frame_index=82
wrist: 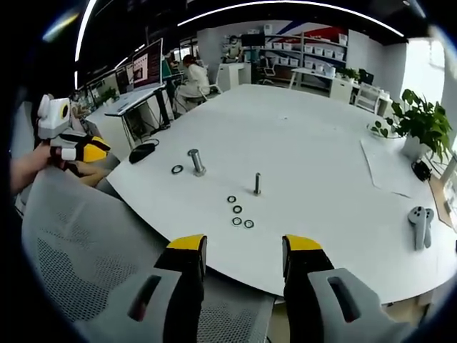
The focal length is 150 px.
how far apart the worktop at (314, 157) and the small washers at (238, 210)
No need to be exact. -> 27 cm
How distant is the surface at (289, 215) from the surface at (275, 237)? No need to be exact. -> 5 cm
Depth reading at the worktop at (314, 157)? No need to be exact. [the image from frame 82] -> 40 cm
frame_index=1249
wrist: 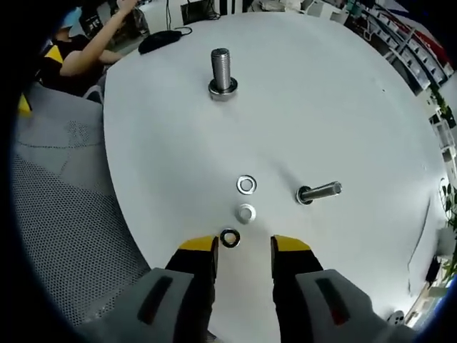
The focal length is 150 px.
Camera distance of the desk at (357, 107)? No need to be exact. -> 18 cm
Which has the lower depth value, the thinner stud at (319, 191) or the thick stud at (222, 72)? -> the thinner stud
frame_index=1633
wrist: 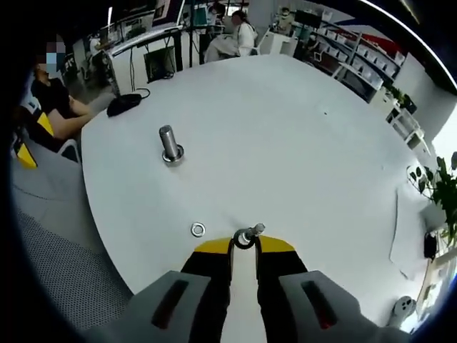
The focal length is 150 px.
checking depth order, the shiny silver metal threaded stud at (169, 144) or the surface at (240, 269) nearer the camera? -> the surface at (240, 269)
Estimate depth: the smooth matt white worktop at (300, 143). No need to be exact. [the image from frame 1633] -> 29 cm
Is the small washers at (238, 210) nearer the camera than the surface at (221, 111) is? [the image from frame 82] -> yes
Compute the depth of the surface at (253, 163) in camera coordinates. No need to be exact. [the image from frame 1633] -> 25 cm
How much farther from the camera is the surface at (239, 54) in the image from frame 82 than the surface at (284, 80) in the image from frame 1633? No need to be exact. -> 295 cm
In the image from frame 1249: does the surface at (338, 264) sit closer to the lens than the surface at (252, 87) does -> yes
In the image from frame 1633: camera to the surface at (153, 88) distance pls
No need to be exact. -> 37 cm
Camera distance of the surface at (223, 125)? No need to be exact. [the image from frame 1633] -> 30 cm
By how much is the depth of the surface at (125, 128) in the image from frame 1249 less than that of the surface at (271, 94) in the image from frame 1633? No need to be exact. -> 23 cm
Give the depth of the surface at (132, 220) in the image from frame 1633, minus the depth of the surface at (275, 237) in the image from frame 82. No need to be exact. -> -8 cm
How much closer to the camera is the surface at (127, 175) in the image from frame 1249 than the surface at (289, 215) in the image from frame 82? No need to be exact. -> 13 cm
